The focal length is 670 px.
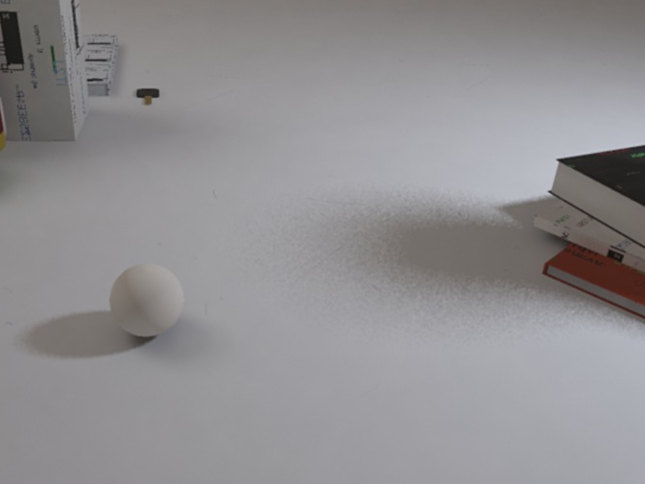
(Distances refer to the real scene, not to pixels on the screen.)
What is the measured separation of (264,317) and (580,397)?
188 mm

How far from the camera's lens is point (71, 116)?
2.071ft

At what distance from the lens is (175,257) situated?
475 millimetres

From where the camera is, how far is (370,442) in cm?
34.0

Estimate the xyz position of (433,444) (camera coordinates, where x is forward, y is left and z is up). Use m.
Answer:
(0.342, -0.055, -0.102)

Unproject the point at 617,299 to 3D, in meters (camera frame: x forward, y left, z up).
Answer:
(0.464, -0.198, -0.038)

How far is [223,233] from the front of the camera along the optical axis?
0.510m

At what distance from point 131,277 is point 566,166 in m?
0.359

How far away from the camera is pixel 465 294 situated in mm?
463

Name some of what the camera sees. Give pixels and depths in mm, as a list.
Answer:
- key [148,94]: 770 mm
- ball [146,300]: 371 mm

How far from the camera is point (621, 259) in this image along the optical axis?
49.6 centimetres

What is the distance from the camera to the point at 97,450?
0.319m

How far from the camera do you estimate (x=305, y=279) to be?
46.3cm

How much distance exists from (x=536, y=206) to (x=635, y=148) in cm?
9.8
